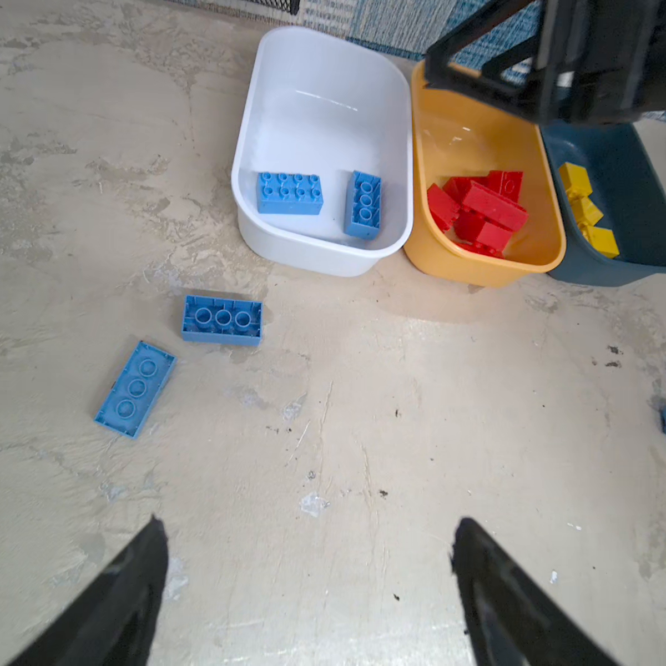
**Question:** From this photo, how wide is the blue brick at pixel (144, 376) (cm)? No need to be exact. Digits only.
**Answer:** 3

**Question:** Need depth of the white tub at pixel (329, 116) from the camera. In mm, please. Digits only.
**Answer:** 442

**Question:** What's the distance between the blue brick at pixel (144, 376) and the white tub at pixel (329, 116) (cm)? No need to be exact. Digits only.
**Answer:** 34

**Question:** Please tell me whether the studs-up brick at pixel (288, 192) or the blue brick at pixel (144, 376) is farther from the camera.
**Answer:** studs-up brick

